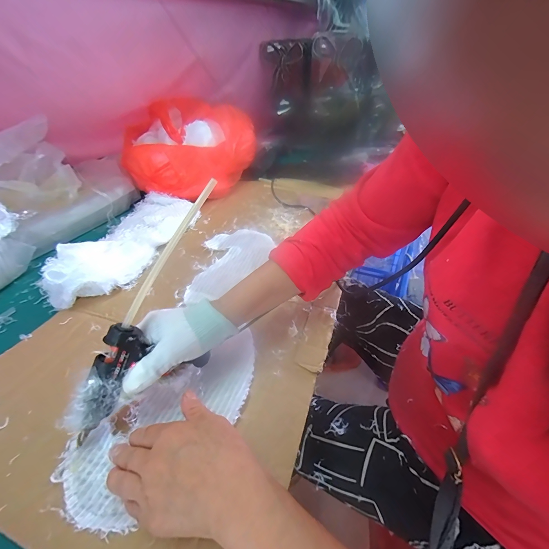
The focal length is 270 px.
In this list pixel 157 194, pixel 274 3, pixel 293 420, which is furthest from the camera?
pixel 274 3

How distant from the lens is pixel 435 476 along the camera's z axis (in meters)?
0.317

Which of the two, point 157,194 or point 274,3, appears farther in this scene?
point 274,3

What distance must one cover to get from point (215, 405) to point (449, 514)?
9.94 inches

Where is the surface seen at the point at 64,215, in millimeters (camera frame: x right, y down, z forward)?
(-461, -129, 600)

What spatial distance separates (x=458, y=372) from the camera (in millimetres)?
228

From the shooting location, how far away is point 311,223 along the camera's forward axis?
0.336 meters

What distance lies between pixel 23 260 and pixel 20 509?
443 mm

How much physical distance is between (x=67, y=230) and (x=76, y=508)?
0.569 meters

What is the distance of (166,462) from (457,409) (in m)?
0.249

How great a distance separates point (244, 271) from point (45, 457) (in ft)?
1.063

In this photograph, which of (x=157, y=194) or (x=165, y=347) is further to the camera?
(x=157, y=194)

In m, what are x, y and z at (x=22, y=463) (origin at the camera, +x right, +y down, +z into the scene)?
(-0.237, 0.178, 0.257)

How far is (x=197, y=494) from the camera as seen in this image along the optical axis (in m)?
0.186

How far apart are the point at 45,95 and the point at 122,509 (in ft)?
2.573

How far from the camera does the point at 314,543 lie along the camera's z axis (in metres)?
0.165

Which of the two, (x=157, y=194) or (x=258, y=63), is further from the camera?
(x=258, y=63)

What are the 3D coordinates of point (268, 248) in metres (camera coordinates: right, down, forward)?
(-0.012, -0.049, 0.518)

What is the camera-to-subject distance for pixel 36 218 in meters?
0.560

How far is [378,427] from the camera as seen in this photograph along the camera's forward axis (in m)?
0.380

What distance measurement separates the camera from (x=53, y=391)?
311mm

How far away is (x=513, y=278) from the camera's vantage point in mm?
176

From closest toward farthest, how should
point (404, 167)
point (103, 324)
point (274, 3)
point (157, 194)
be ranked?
point (404, 167), point (103, 324), point (157, 194), point (274, 3)
